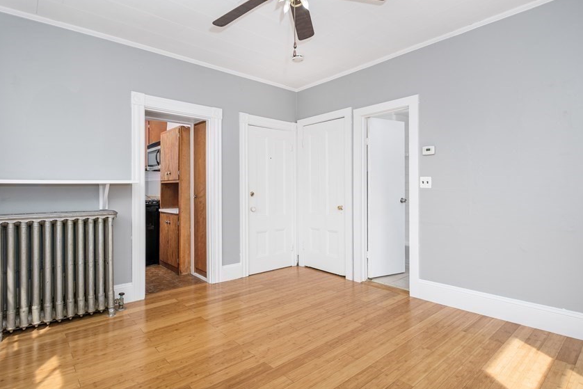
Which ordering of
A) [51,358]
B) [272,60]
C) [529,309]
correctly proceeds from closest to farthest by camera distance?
[51,358], [529,309], [272,60]

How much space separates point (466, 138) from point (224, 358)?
289 centimetres

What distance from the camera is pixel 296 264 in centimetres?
488

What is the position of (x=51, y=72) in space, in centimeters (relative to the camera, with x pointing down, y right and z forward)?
(-111, -220, 279)

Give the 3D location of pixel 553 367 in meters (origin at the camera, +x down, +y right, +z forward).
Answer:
(1.15, 1.74, 2.19)

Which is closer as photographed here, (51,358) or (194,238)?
(51,358)

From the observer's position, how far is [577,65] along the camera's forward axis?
252cm

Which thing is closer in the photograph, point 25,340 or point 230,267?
point 25,340

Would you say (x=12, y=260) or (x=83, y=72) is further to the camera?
(x=83, y=72)

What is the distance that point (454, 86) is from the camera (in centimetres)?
318

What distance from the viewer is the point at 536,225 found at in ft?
9.02

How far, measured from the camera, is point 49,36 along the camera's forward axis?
2.78m

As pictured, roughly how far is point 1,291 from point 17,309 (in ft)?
0.65

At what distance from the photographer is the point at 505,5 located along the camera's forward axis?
2.72m

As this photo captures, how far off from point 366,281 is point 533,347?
6.10 feet

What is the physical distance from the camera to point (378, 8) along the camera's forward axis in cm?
269

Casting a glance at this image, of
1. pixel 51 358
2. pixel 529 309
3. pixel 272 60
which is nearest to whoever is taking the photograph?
pixel 51 358

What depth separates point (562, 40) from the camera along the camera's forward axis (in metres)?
2.58

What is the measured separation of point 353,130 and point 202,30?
7.03 ft

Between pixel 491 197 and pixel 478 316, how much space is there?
1.11m

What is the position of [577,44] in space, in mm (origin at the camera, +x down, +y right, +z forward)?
(-1183, 2254, 2518)

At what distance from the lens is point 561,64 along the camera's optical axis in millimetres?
2588

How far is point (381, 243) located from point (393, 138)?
144cm
